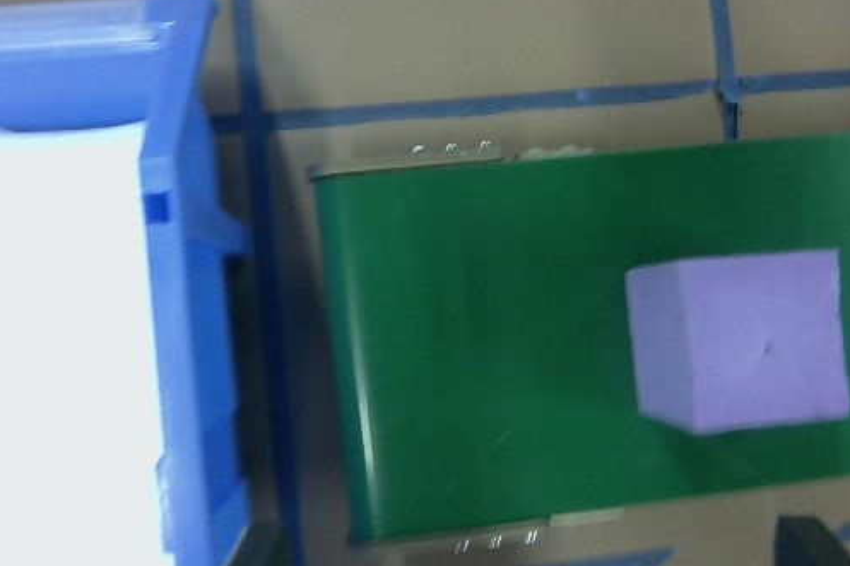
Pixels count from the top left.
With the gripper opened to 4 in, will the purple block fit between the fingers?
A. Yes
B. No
A
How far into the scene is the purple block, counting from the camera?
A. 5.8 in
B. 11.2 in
B
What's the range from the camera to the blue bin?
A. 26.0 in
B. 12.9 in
B
